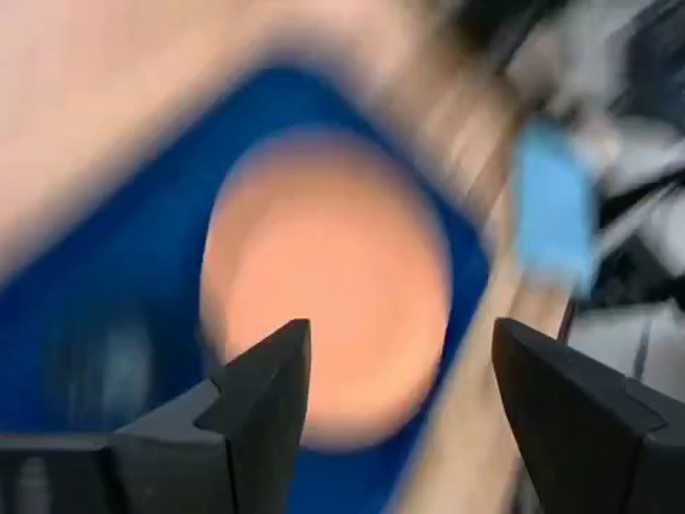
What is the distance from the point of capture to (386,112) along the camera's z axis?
54.5 centimetres

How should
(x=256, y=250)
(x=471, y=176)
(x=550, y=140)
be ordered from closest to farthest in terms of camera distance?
(x=256, y=250), (x=471, y=176), (x=550, y=140)

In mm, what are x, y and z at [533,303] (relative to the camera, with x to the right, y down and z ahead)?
(253, 61, 598)

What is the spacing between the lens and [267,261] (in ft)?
1.36

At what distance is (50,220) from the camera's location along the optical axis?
0.34m

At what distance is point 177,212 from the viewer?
1.268ft

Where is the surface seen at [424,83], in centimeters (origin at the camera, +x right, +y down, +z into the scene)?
(10.7, -22.5, 59.5)

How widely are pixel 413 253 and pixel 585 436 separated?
0.44 m

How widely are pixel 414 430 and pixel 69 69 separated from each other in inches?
17.12

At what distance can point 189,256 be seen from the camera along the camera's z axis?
0.38 metres

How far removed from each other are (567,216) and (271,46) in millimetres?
467

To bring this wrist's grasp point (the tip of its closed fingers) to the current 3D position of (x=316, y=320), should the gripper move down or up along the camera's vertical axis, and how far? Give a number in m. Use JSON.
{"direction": "down", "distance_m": 0.038}

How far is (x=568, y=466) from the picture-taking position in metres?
0.07

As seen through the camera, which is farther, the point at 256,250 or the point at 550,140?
the point at 550,140

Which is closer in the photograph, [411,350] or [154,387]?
[154,387]

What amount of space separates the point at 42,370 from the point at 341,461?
242 mm

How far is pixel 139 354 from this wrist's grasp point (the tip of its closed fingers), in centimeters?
29.1

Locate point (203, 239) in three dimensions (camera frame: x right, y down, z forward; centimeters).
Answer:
(-11.6, -1.5, 39.2)

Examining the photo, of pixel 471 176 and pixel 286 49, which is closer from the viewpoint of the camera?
pixel 286 49

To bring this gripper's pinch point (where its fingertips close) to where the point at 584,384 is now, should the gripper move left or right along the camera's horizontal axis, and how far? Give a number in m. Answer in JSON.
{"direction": "right", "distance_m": 0.022}

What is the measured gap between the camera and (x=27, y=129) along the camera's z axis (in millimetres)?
346

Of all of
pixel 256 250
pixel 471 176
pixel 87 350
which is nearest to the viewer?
pixel 87 350

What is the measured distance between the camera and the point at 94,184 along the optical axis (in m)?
0.36

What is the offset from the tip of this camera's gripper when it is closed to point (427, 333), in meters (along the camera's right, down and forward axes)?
(0.073, 0.059, 0.368)

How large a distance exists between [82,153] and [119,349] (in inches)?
5.98

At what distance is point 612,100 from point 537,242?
247mm

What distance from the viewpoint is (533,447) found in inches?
3.35
